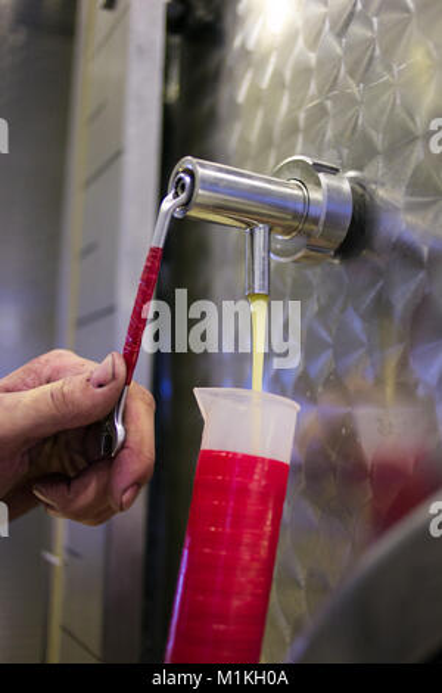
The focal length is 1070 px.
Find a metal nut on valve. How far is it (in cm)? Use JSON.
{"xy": [318, 211], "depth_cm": 71.1}
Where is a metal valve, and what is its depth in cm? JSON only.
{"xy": [271, 210], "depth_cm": 68.8}
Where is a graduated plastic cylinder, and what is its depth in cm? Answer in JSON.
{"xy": [233, 527], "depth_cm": 61.6}
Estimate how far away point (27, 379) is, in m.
0.819
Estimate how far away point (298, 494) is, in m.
0.792
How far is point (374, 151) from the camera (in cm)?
72.1
